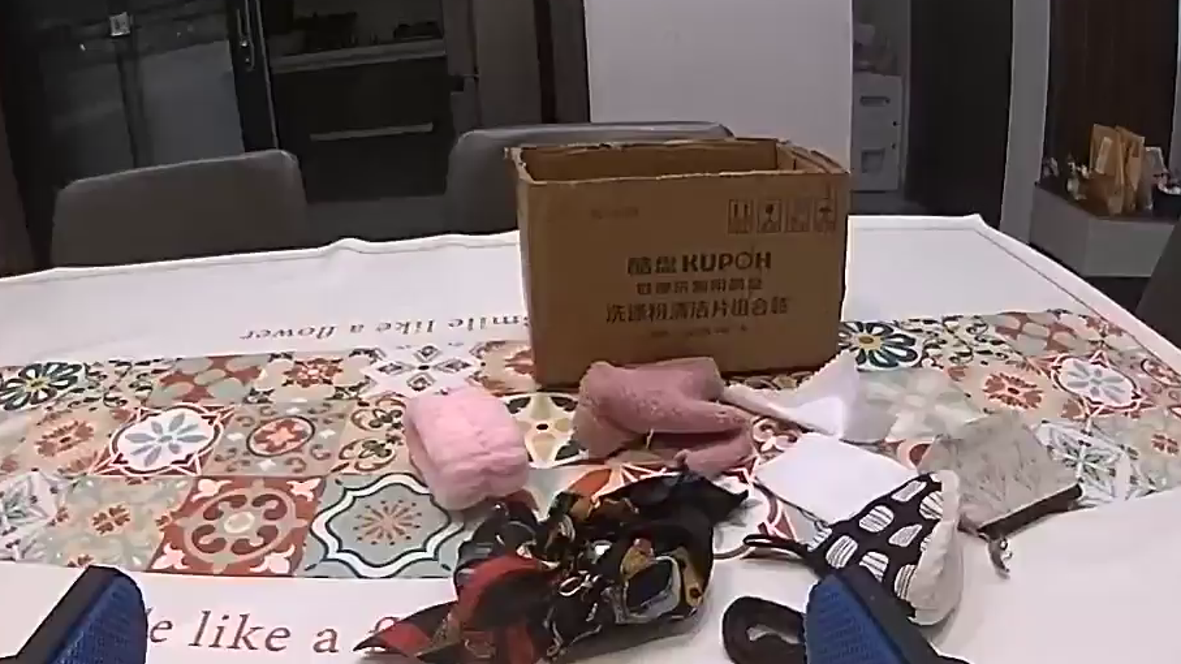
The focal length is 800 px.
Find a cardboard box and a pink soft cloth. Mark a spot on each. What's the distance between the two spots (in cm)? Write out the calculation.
Cardboard box: pixel (654, 250), depth ≈ 52.9 cm
Pink soft cloth: pixel (676, 396), depth ≈ 48.1 cm
Difference across the image ≈ 9.5 cm
Depth difference = 52.9 - 48.1 = 4.8 cm
Straight-line distance = sqrt(difference across the image^2 + depth difference^2) = sqrt(9.5^2 + 4.8^2) = 10.6 cm
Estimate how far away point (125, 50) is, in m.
1.746
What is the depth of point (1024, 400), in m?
0.494
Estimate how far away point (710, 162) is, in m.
0.643
